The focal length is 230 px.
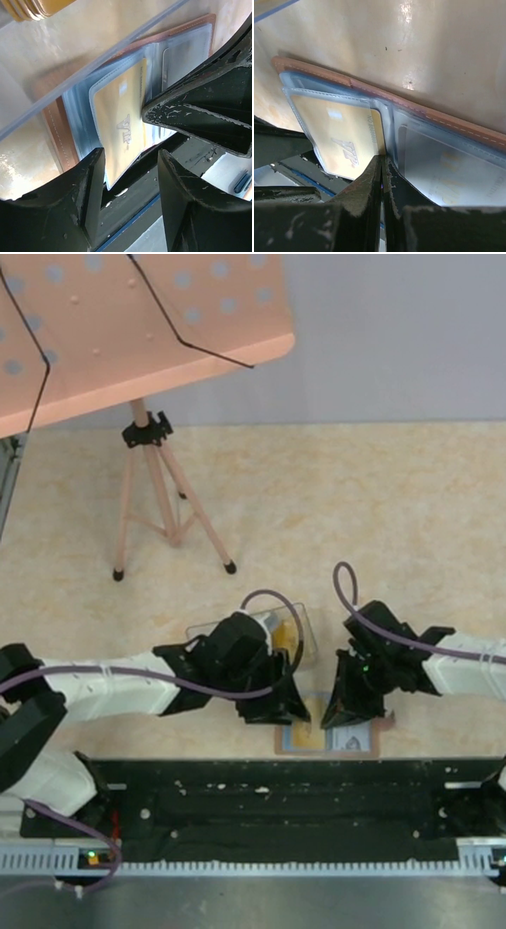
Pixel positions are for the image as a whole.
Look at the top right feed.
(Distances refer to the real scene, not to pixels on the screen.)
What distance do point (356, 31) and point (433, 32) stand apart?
0.112ft

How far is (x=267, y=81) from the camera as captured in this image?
0.181m

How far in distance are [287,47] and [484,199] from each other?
13.4 cm

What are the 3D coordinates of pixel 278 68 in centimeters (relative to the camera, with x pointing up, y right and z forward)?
(3.6, -6.4, 14.5)

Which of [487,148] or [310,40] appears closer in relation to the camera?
[487,148]

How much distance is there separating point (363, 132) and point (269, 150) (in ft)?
0.235

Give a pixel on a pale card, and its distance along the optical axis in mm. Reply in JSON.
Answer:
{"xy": [449, 168], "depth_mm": 108}

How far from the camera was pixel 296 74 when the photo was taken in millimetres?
132

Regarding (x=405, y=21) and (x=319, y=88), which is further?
(x=319, y=88)

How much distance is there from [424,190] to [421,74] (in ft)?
0.236

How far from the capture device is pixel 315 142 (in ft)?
0.539

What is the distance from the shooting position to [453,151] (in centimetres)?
10.0

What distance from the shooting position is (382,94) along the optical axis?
0.354 ft

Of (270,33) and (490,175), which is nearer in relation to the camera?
(490,175)

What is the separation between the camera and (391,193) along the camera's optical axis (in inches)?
3.30

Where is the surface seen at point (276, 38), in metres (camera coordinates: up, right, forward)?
(0.051, -0.059, 0.132)

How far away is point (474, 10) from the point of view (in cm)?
6.4

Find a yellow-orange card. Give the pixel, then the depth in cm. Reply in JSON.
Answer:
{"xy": [334, 133], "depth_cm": 14.6}

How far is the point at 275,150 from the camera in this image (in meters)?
0.158
